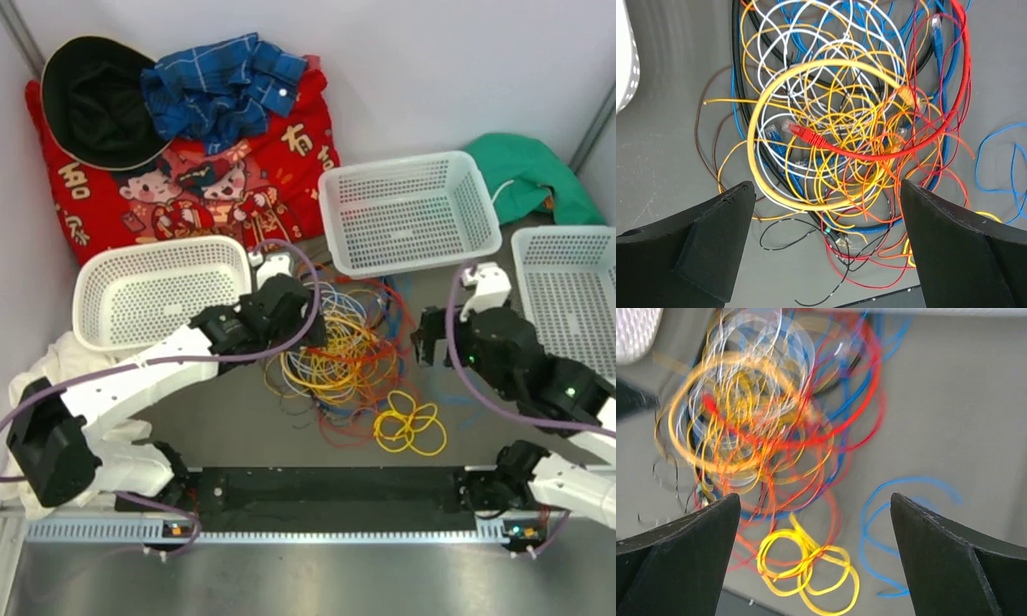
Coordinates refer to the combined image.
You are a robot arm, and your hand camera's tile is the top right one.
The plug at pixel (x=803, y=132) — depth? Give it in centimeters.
24.5
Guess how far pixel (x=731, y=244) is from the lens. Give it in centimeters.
11.4
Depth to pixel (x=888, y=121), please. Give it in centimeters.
28.7
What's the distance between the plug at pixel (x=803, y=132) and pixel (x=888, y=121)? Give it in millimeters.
104
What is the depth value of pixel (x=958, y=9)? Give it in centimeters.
28.3
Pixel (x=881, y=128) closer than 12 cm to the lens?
No.
